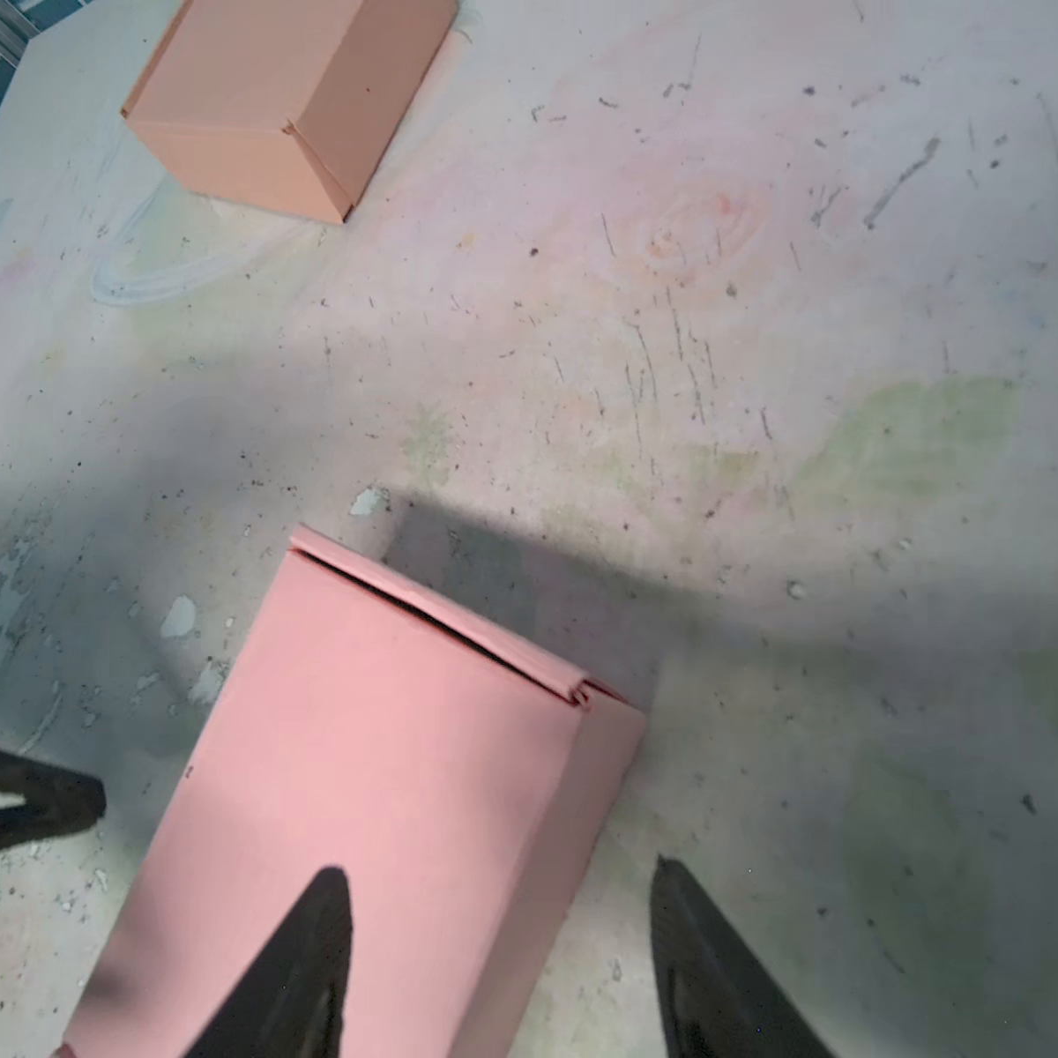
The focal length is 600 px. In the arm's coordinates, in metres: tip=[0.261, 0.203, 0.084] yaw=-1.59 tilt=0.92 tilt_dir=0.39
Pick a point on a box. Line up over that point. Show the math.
Box: pixel (408, 751)
Going straight down, the gripper lands at: (614, 854)
Gap right in the picture: about -0.035 m
Gap up in the picture: about 0.022 m
Picture right, in the arm's axes = (cos(yaw), sin(yaw)) = (cos(-1.59), sin(-1.59)) = (-0.019, -1.000)
Picture up, in the arm's axes = (-sin(yaw), cos(yaw)) = (1.000, -0.019)
Move = gap right * picture right + gap up * picture up = -0.035 * (-0.019, -1.000) + 0.022 * (1.000, -0.019) = (0.023, 0.035) m
New position = tip + move = (0.261, 0.203) + (0.023, 0.035) = (0.284, 0.238) m
Length of the move = sqrt(0.023^2 + 0.035^2) = 0.042 m
Lined up already (within 0.02 m)? 0.042 >= 0.02, so no
